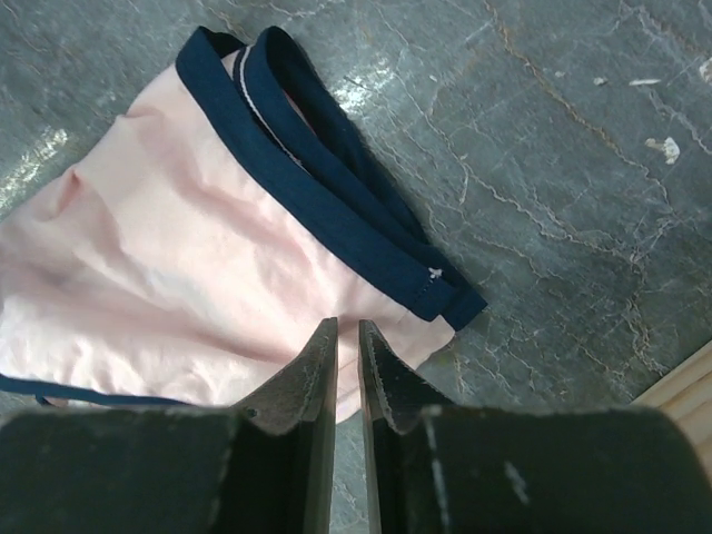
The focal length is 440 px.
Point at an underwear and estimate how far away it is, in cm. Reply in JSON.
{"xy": [230, 217], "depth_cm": 15.7}
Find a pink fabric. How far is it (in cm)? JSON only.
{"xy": [159, 277], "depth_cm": 17.3}
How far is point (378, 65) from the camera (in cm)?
15.7
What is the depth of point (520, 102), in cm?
14.8
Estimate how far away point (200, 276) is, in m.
0.166
